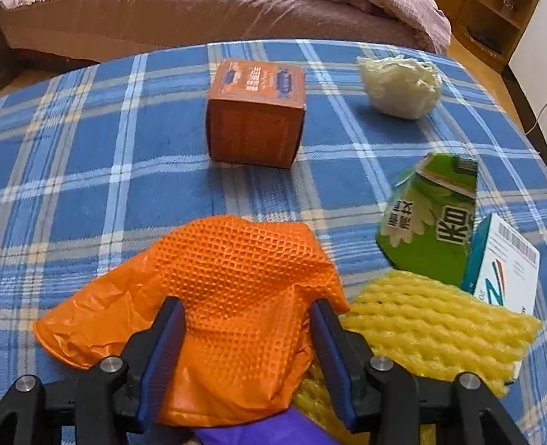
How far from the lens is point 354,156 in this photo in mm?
186

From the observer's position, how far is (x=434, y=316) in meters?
0.097

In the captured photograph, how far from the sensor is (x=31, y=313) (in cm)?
11.4

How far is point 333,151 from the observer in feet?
0.613

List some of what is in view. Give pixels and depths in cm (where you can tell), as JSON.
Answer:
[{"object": "orange box", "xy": [255, 120], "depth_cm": 14.6}, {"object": "crumpled white paper", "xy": [398, 88], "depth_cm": 18.8}, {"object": "green carton", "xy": [431, 215], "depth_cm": 13.4}, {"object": "yellow foam net", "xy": [431, 330]}, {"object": "orange mesh wrapper", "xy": [233, 289]}]

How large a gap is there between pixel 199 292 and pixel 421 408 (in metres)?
0.086

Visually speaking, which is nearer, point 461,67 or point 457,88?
point 457,88

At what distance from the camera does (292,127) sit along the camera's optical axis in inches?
5.89

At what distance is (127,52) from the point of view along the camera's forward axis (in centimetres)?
84.4

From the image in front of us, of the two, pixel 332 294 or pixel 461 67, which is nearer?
pixel 332 294

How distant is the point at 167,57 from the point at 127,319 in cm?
22.4

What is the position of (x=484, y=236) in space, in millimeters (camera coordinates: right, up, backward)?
(120, -8, -146)

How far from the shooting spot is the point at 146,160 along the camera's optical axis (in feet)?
0.555

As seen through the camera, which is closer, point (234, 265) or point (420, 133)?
point (234, 265)

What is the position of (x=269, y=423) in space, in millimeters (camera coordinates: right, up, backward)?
(0, -65, -85)

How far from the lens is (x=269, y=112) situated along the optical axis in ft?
0.466

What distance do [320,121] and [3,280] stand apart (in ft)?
0.726

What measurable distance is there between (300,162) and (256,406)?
0.438ft
